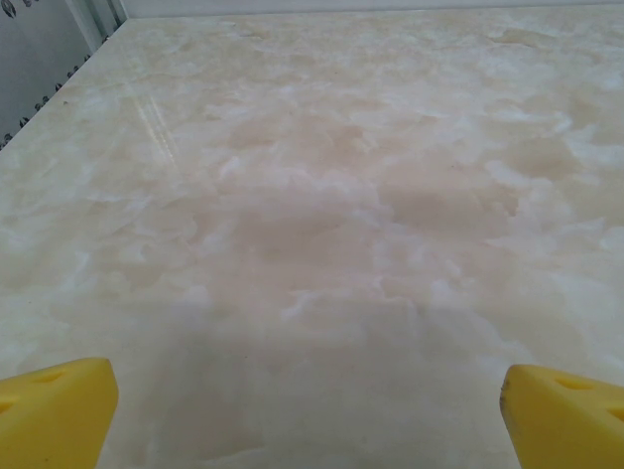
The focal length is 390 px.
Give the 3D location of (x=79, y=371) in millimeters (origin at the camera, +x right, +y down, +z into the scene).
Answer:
(-49, 29, 81)

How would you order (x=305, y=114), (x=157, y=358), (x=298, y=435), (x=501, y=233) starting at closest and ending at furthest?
1. (x=298, y=435)
2. (x=157, y=358)
3. (x=501, y=233)
4. (x=305, y=114)

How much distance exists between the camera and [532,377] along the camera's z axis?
0.272 feet

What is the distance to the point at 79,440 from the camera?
0.263 feet

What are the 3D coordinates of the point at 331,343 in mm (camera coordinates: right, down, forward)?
(8, 45, 160)

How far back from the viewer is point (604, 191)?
0.659ft

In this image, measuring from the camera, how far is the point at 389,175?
22.1cm

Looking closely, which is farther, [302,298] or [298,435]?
[302,298]

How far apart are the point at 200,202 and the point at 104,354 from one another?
0.092 metres

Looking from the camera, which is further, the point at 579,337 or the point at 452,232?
the point at 452,232

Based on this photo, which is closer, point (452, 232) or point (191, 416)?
point (191, 416)

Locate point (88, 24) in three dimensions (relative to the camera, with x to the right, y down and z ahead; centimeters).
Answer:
(-23.2, -21.8, 39.9)

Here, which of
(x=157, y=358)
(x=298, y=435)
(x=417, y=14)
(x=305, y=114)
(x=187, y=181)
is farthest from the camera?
(x=417, y=14)

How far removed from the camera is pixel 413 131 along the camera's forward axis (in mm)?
243

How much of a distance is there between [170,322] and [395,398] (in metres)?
0.101

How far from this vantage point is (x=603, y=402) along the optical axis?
0.235ft

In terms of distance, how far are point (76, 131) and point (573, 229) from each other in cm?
31.5

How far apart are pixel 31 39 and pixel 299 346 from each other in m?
0.387

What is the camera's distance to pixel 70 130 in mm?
277

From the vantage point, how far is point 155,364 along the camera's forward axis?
0.160 m

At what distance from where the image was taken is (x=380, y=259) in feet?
0.606

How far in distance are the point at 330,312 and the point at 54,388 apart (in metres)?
0.112

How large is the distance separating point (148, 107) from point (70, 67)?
0.173m
